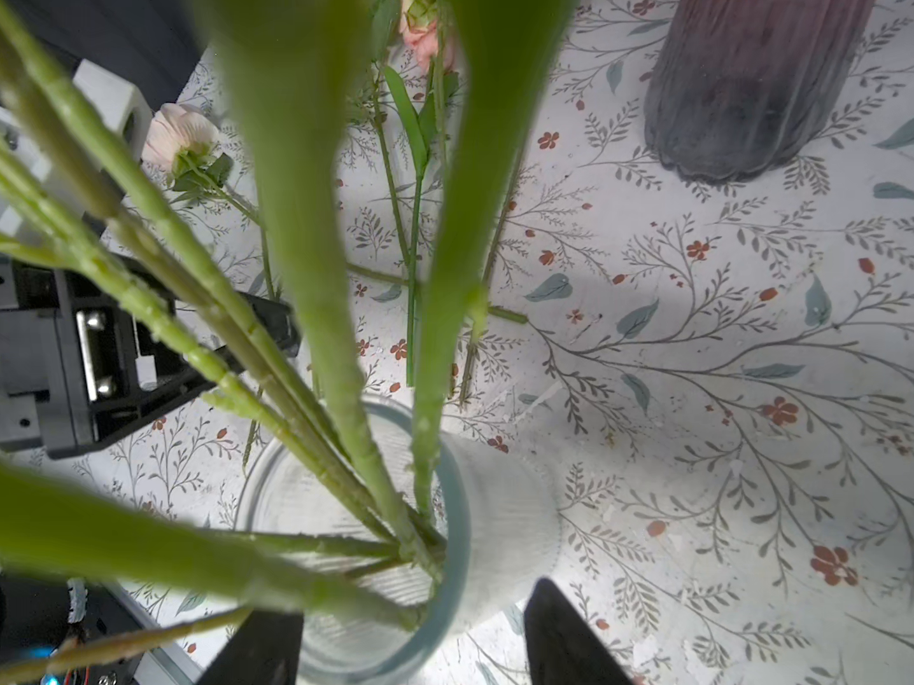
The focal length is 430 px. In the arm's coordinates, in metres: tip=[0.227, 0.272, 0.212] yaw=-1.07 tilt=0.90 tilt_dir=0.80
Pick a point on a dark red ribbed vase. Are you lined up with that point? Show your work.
Dark red ribbed vase: at (753, 86)
Spot straight below the gripper: (416, 600)
Error right in the image ≈ 0.154 m
Error up in the image ≈ 0.220 m
Image right, in the arm's axes = (cos(yaw), sin(yaw)) = (cos(-1.07), sin(-1.07)) = (0.480, -0.877)
Image up, in the arm's axes = (-sin(yaw), cos(yaw)) = (0.877, 0.480)
Move = error right × image right + error up × image up = 0.154 × (0.480, -0.877) + 0.220 × (0.877, 0.480) = (0.267, -0.029) m
Target = tip + move = (0.227, 0.272) + (0.267, -0.029) = (0.494, 0.243) m
Length of the move = √(0.267² + (-0.029)²) = 0.269 m
Lined up (within 0.02 m)? 0.269 ≥ 0.02, so no
